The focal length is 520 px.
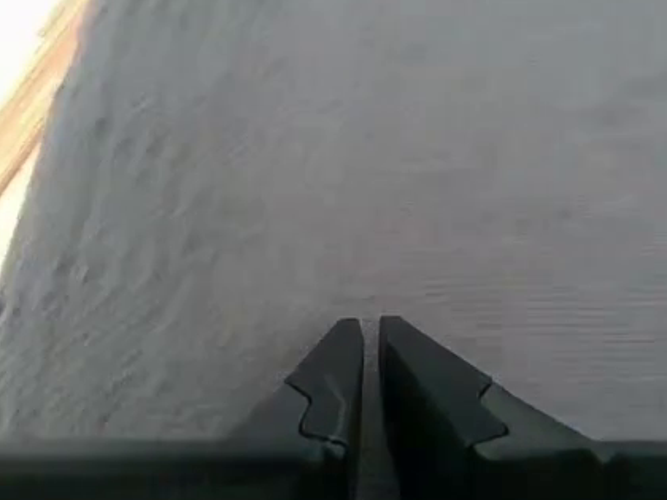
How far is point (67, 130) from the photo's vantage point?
0.137 meters

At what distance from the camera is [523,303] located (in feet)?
0.377

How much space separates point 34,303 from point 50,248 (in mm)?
14

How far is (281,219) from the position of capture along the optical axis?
4.91 inches

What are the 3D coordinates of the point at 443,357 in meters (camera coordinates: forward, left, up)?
(0.083, -0.018, -0.017)

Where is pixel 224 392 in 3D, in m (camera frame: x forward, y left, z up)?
(0.110, 0.024, -0.031)

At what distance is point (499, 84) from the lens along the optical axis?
5.36 inches

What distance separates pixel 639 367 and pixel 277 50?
0.393ft

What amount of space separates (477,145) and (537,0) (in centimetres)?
5.2

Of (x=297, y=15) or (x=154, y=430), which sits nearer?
(x=154, y=430)

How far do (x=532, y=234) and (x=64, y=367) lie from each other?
0.366 ft

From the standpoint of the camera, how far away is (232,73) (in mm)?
142

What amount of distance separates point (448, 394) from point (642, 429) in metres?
0.061

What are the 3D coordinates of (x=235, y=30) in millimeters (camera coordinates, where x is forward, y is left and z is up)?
(147, 28, 63)

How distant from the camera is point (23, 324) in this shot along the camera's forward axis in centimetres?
11.9

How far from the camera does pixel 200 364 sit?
0.371 ft

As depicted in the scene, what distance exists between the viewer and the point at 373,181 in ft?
0.419

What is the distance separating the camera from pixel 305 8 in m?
0.149

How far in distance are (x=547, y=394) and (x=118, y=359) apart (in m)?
0.094
